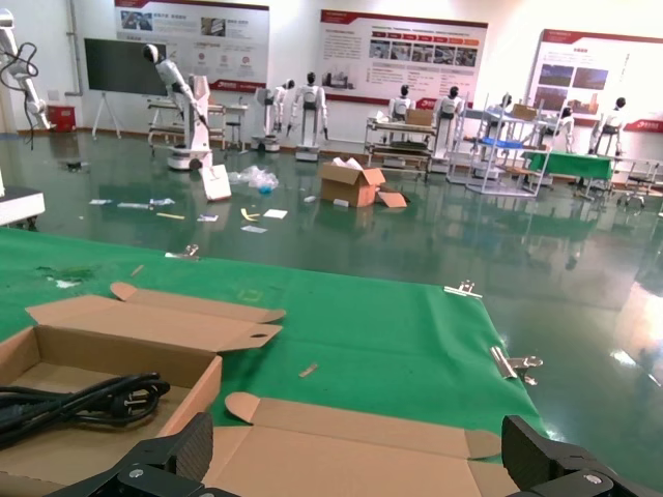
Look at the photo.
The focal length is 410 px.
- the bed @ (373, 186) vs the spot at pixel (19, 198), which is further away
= can't see any bed
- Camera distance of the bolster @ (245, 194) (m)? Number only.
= bolster not visible
